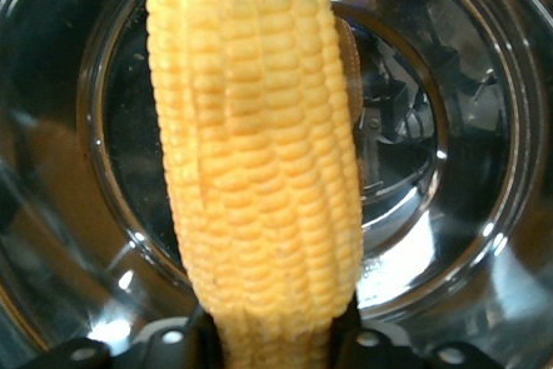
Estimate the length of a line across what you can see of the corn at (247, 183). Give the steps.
Physical span ≈ 4.4 cm
Edge pixels: (168, 194), (357, 170)
Span in the image = √((357 − 168)² + (194 − 170)²) = 191 px
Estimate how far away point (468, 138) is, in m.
0.208
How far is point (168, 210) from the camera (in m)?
0.226
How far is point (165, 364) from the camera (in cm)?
10.6
